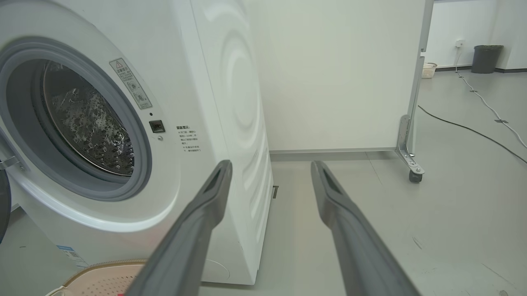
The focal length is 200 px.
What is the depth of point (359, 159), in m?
0.996
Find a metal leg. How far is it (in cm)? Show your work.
Pixel: (401, 150)
Opposite edges: (400, 124), (415, 182)
Size in pixels = √((415 - 400)² + (182 - 124)²) = 60 px
Actual size ≈ 25.4 cm
Distance from the camera = focal length · actual size / size in pixels = 200 · 25.4 / 60 = 84.7 cm
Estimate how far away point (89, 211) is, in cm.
47.8
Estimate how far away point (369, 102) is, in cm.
82.5
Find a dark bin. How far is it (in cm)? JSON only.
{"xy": [482, 52], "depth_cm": 213.0}
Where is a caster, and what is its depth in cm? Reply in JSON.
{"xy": [416, 178], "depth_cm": 77.8}
